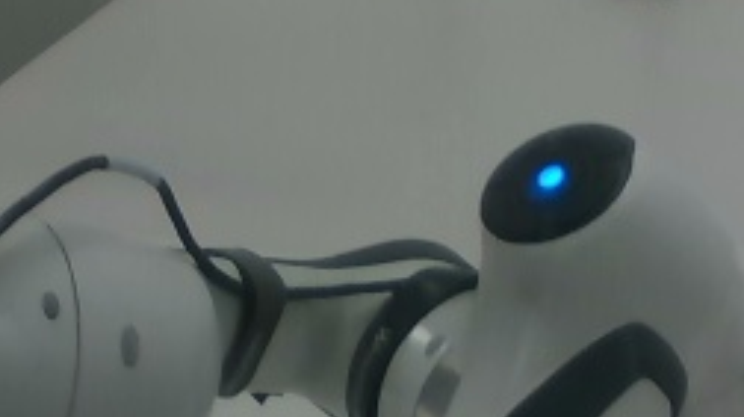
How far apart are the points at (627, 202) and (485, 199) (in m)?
0.065
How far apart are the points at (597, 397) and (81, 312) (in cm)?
24.4
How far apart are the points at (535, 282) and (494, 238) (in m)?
0.027
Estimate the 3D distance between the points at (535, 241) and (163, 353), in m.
0.191
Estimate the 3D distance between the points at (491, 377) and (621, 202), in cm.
9.1
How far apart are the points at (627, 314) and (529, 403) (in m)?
0.056
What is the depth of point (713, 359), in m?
0.797
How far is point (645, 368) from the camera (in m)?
0.754
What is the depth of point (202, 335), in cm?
64.3
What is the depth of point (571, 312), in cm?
74.7
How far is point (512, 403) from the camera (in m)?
0.751
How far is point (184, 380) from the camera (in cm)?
63.3
